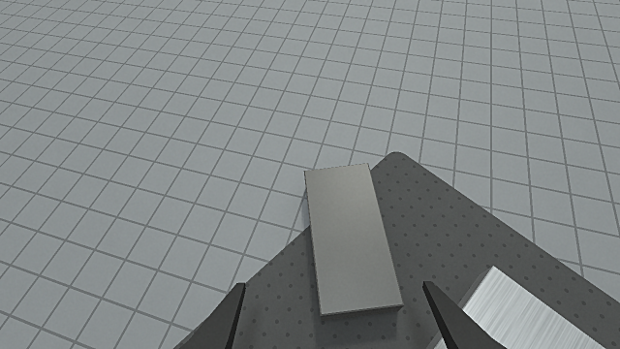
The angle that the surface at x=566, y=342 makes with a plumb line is 90°.
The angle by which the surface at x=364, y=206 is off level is 0°.
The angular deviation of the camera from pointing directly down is 33°.
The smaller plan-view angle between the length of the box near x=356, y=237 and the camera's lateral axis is 84°.
